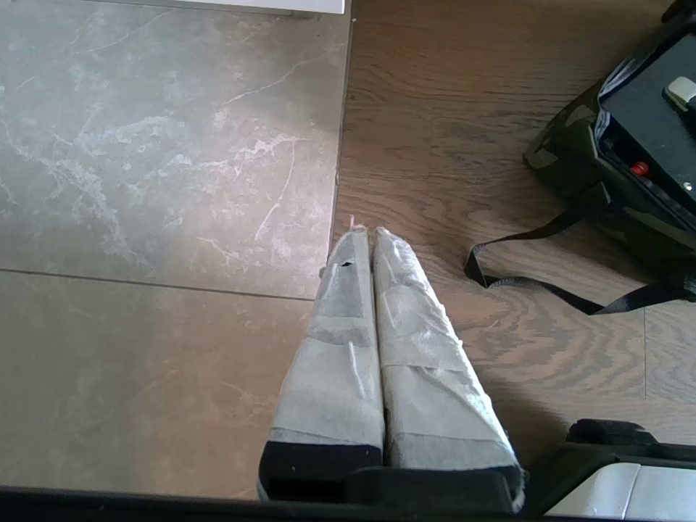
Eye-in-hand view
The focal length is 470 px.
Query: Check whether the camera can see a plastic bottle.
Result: No.
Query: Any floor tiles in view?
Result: Yes.
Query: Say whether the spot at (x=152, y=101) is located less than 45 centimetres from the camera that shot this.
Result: No.
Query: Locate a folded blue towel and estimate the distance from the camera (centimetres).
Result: Not in the image.
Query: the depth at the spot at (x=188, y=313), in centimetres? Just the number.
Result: 61.7
